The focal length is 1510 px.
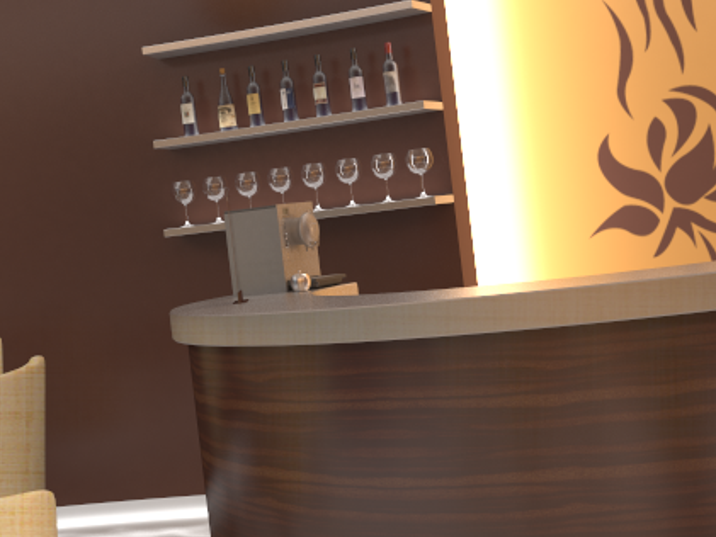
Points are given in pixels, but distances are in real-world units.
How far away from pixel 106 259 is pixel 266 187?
0.88 metres

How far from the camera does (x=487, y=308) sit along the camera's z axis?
4.09m

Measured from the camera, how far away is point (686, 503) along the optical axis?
13.4 feet

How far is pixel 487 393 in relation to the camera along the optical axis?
13.7 feet

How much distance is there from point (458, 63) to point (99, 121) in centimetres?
184

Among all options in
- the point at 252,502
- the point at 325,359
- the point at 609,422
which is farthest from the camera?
the point at 252,502

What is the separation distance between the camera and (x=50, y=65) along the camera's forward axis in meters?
7.34

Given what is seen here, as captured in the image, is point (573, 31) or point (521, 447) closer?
point (521, 447)

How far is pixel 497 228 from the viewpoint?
7.71 m

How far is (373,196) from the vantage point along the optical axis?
23.2 feet

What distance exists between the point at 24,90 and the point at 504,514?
4.08 meters

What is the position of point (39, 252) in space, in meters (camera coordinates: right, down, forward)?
(-1.58, -0.08, 7.38)

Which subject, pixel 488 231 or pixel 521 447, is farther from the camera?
pixel 488 231

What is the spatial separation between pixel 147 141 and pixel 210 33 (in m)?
0.61

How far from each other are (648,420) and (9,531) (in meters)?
2.40

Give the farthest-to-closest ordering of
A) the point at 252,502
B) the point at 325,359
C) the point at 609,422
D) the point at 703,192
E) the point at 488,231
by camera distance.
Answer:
1. the point at 488,231
2. the point at 703,192
3. the point at 252,502
4. the point at 325,359
5. the point at 609,422

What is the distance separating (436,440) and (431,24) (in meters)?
3.12

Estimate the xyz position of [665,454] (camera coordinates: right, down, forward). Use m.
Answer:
(0.79, 0.49, 4.09)

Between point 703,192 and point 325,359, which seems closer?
point 325,359

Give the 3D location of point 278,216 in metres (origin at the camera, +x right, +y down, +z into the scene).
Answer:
(-0.31, -0.20, 5.82)

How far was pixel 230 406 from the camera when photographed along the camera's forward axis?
4.80 meters

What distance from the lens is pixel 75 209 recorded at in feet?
24.1

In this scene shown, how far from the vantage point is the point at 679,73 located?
7.15 meters
